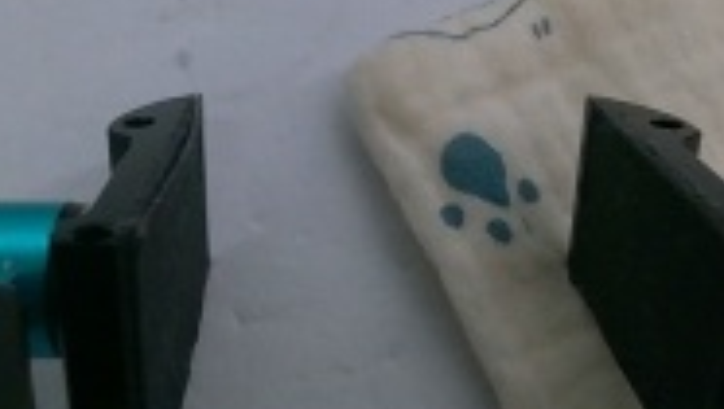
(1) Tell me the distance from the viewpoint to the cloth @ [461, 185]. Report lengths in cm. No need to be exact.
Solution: It's 12 centimeters away.
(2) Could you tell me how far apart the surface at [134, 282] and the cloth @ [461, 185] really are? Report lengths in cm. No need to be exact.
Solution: Somewhere around 6 centimeters.
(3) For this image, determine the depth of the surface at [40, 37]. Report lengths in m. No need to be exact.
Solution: Close to 0.12 meters.
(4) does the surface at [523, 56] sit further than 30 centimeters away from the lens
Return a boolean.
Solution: false
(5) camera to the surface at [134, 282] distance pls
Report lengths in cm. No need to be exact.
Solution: Looks like 7 centimeters.
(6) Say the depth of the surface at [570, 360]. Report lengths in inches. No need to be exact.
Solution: The camera is 4 inches from the surface at [570, 360].
